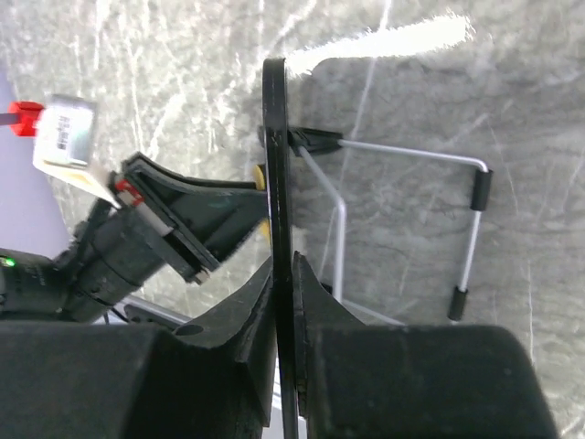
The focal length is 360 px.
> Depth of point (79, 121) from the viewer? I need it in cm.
~21.5 centimeters
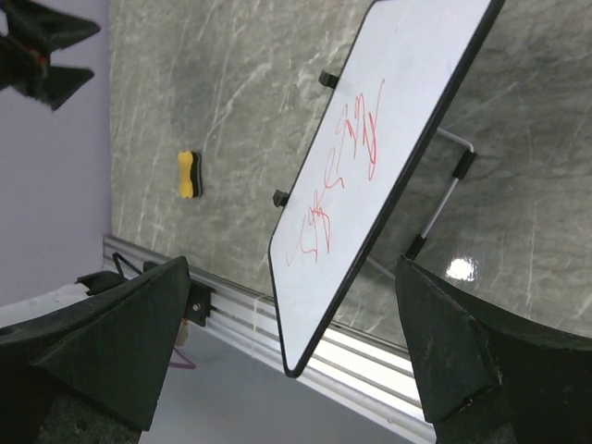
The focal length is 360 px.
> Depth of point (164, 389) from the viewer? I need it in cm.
~68.5 centimeters
